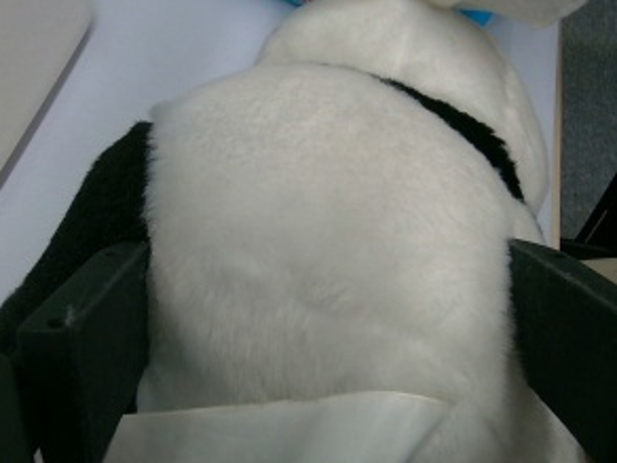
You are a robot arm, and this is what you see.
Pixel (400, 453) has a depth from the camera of 77 millimetres.
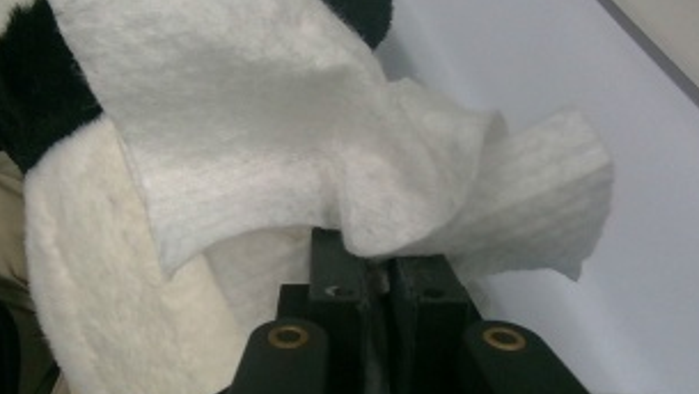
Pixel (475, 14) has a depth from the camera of 269 millimetres.
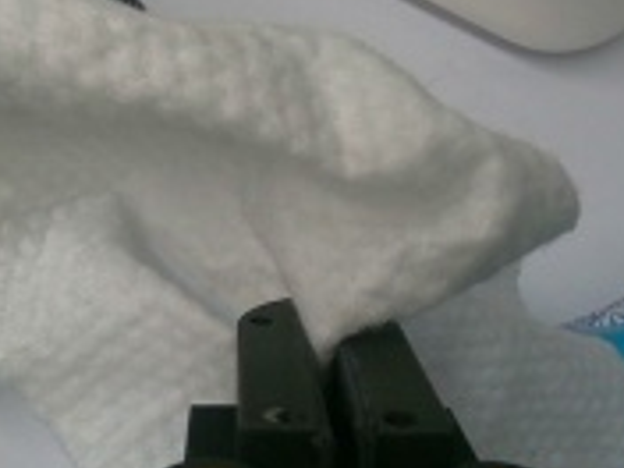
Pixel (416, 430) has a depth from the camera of 75 millimetres.
